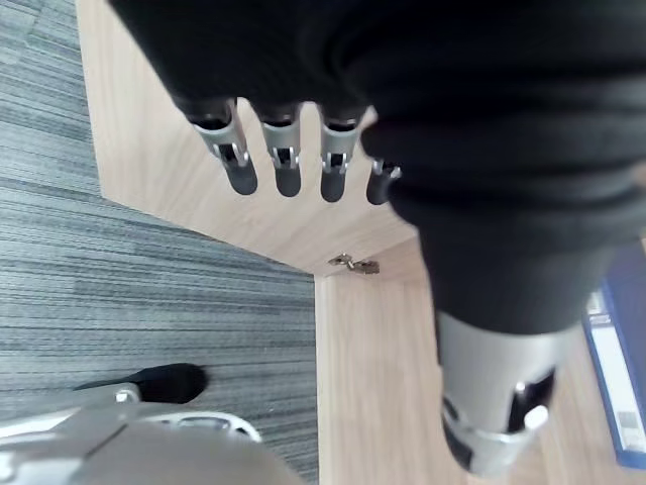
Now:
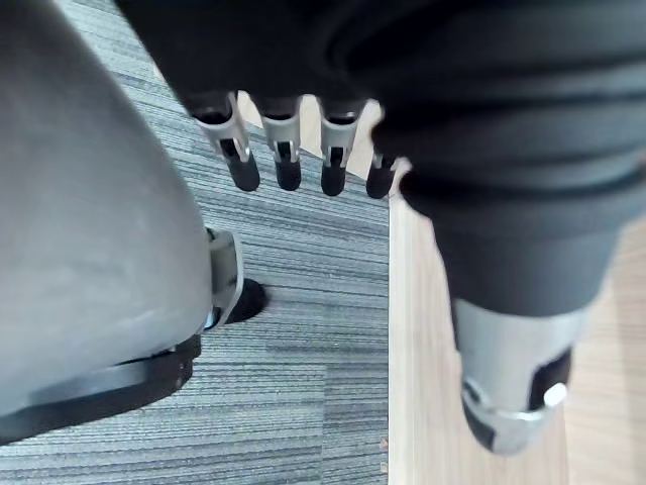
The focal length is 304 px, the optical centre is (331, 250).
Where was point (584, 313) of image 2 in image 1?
on the gripper
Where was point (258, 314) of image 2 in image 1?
[199, 395]
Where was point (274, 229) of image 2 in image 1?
[212, 314]
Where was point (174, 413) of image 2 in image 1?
out of view
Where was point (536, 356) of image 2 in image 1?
on the gripper
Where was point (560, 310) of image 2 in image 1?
on the gripper
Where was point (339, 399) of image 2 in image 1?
hidden
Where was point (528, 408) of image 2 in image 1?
on the gripper
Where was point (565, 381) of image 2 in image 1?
on the gripper
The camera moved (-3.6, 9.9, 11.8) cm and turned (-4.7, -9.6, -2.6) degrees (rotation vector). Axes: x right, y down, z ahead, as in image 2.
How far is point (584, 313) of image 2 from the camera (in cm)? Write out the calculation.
Match in image 1: it moves with the camera, so can't triangulate
Estimated depth ~ 4.9 cm
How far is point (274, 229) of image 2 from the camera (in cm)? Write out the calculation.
Match in image 1: (212, 314)
Lens distortion: small
Corrected for the turn = (212, 314) rotated by (4.7, 9.6, 2.6) degrees = (267, 282)
Parallax in y = 282 - 229 = 53 px
Pixels from centre = 282 - 250 = 32 px
Depth = (focal length * move down - pixels from centre * move ahead) / parallax = (304 * 9.9 - 32 * 11.8) / 53 = (3009.6 - 377.6) / 53 = 2632 / 53 = 49.7 cm
